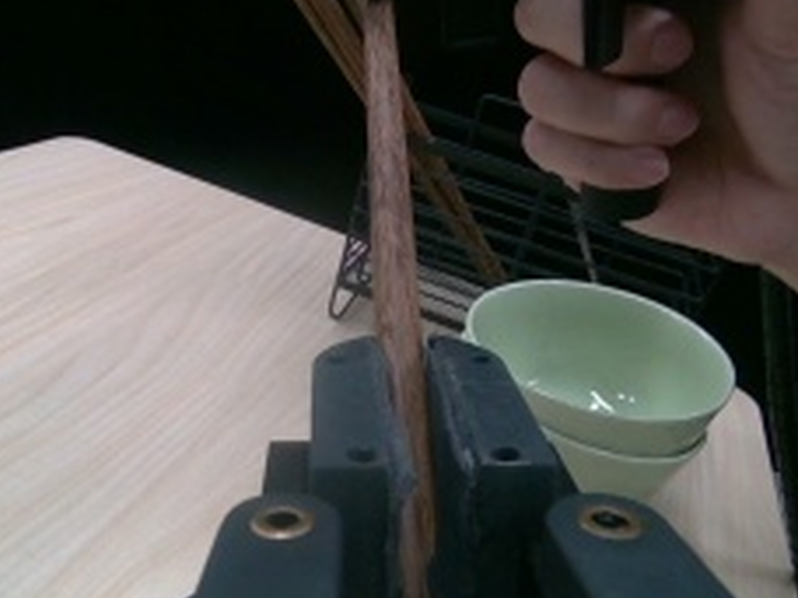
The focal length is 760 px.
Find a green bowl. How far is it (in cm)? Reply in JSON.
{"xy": [621, 368], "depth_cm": 39.9}
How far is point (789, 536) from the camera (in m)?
0.373
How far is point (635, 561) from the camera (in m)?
0.066
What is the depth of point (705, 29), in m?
0.215
